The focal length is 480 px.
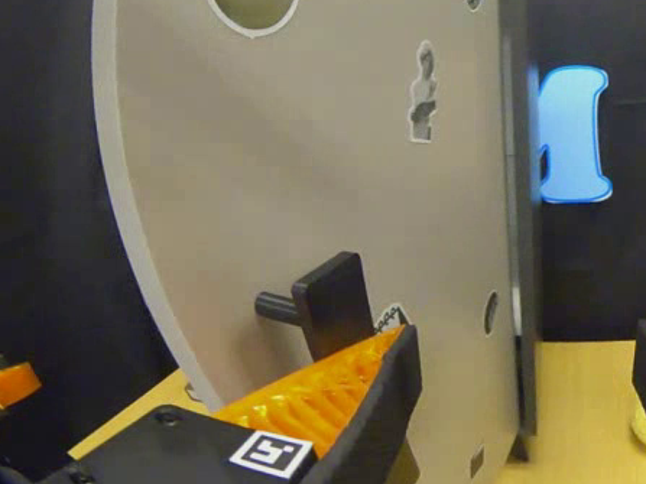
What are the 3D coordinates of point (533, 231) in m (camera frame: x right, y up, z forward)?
(0.197, 0.007, 0.400)

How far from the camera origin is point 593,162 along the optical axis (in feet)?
2.38

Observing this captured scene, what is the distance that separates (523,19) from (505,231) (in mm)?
218

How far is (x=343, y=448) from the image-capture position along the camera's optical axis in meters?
0.10

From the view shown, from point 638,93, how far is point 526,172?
0.53 metres

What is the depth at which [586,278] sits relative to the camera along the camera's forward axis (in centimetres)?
82.2

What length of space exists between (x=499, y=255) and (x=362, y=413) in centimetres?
31.7

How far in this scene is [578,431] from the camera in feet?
2.19

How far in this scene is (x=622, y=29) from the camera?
620 mm

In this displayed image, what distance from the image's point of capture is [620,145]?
0.70 m

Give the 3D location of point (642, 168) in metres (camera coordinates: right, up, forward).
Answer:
(0.586, 0.140, 0.691)

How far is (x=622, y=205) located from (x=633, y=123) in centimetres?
18.7

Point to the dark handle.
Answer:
(331, 304)

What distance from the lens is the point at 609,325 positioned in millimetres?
841

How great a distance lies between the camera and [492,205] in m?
0.36
